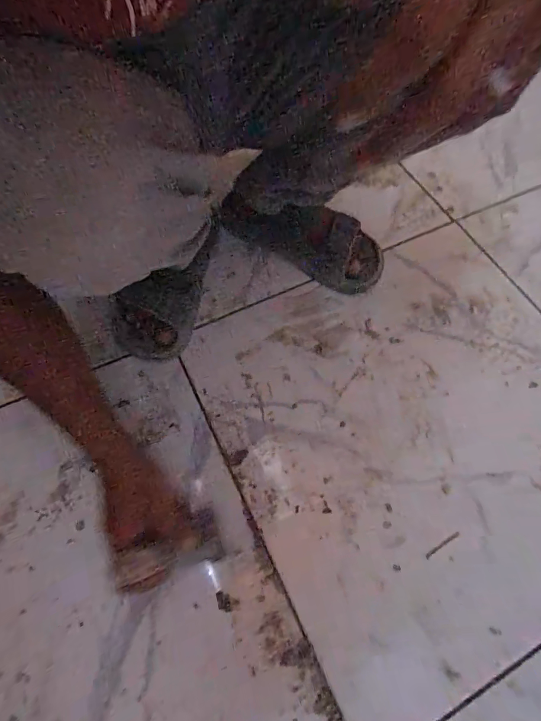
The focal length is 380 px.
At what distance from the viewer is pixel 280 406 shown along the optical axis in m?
0.490

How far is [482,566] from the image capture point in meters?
0.418

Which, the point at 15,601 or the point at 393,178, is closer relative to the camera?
the point at 15,601

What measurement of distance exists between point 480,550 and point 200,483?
1.059ft

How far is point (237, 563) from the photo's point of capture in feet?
1.352

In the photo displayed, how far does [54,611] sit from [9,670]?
5.5 cm

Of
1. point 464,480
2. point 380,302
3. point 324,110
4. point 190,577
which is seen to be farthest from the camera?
point 380,302

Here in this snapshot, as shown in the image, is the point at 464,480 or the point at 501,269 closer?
the point at 464,480

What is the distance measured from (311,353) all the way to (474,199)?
0.422 metres

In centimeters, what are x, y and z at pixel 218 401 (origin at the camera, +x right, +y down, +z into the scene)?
(-6.8, 5.2, 49.3)

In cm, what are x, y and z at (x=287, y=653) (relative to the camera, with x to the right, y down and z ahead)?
(1.7, 29.0, 37.8)

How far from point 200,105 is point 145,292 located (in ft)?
0.733

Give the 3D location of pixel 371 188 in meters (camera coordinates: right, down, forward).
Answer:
(0.173, -0.294, 0.655)

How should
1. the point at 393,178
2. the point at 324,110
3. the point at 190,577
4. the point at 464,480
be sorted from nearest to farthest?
the point at 324,110 < the point at 190,577 < the point at 464,480 < the point at 393,178

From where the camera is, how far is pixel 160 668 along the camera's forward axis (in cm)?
37.0

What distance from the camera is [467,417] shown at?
49.0 centimetres

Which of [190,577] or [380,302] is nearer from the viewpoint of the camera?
[190,577]

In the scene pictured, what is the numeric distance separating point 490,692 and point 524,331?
1.416 ft

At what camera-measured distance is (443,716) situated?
14.16 inches

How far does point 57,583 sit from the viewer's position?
15.78 inches

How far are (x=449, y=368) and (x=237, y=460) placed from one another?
0.307 meters

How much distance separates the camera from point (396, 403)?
0.499 metres

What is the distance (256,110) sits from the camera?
37.8 cm
